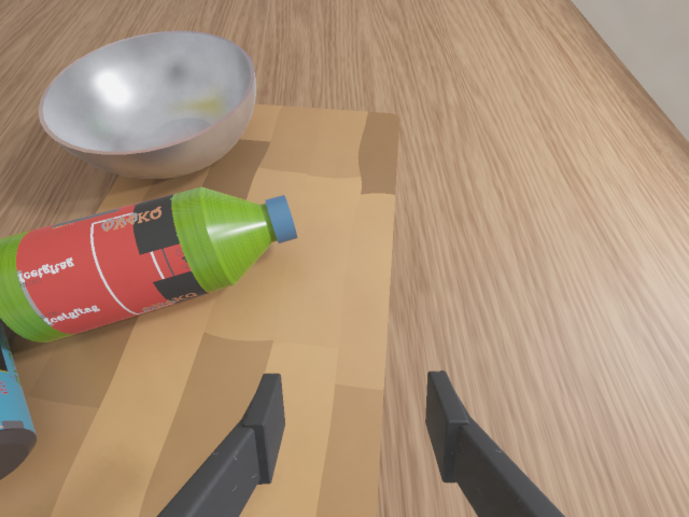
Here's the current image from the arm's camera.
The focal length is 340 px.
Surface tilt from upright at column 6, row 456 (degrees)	0
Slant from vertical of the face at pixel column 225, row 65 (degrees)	21
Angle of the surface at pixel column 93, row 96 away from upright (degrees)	26
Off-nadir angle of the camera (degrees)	31
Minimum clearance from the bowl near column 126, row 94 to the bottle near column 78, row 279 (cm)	3.4
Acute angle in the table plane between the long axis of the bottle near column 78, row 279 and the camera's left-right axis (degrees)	20
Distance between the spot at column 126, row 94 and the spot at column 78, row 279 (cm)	22.2
